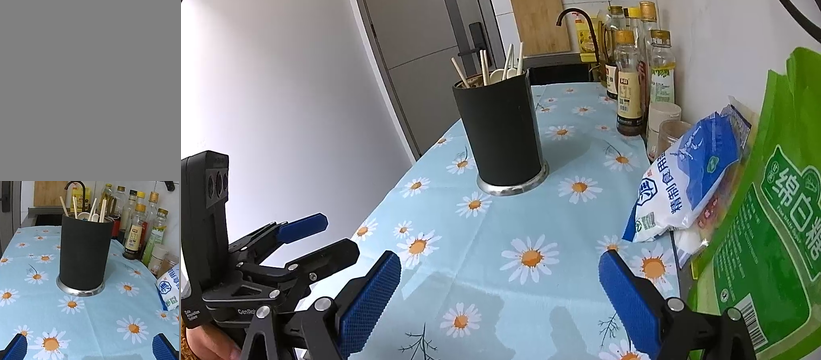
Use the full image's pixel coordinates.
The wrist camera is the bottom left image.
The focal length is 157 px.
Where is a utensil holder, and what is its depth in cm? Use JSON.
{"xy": [85, 254], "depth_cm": 29.6}
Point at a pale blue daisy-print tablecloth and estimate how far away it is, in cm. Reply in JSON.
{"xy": [90, 325], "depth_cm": 28.3}
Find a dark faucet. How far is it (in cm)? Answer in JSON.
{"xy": [83, 195], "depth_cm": 98.4}
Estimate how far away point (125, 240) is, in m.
0.619
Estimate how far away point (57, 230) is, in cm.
72.1
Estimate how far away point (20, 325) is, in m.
0.259
